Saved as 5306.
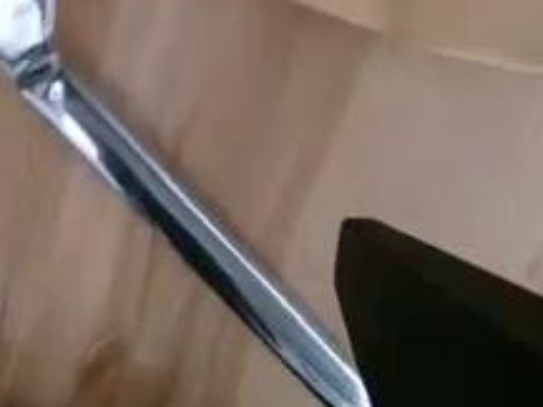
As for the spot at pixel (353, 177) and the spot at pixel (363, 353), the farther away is the spot at pixel (353, 177).
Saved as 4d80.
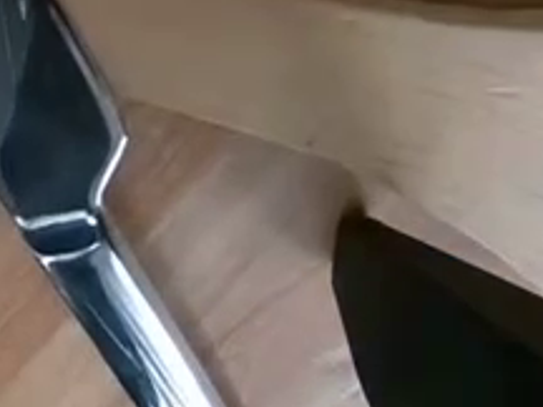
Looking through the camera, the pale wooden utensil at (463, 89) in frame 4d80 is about 0.093 m away.
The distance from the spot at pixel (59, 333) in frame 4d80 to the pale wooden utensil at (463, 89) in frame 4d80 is 0.067 m.
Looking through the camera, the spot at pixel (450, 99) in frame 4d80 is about 0.093 m away.
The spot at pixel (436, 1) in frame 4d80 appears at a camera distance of 0.091 m.
